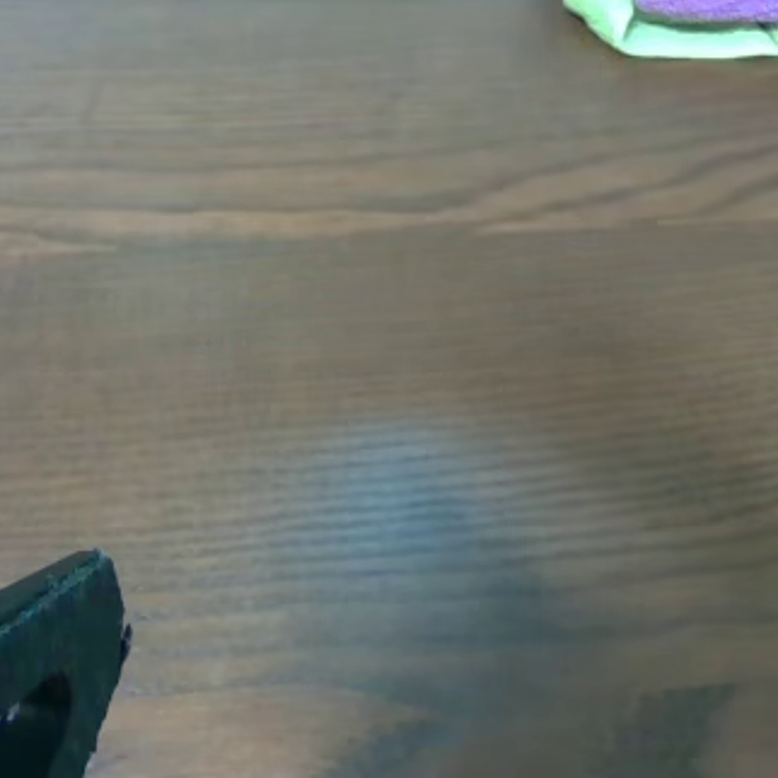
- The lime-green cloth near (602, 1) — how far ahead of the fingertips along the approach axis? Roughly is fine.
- ~0.37 metres
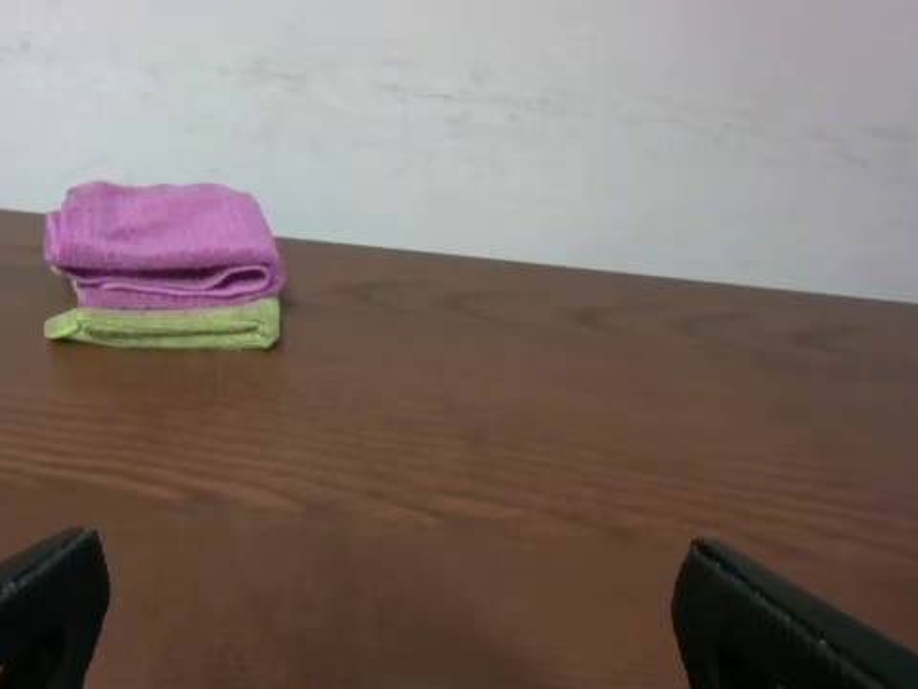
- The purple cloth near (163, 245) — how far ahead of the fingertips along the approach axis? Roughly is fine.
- ~0.35 metres
